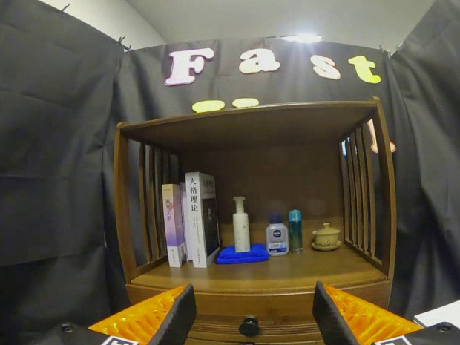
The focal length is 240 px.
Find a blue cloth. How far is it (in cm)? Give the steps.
Pixel: (228, 257)
Edge pixels: (218, 255), (267, 251)
Size in pixels = √((267 − 218)² + (255 − 251)²) = 49 px
Physical size ≈ 12.9 cm
Depth = focal length × physical size ÷ size in pixels = 240 × 12.9 ÷ 49 = 63.2 cm
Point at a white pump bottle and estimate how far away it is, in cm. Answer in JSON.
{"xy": [242, 227], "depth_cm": 68.0}
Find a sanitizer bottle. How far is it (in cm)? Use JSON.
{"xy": [278, 243], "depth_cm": 65.9}
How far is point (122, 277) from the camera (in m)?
0.91
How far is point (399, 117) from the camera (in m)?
1.28
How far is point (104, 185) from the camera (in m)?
0.95
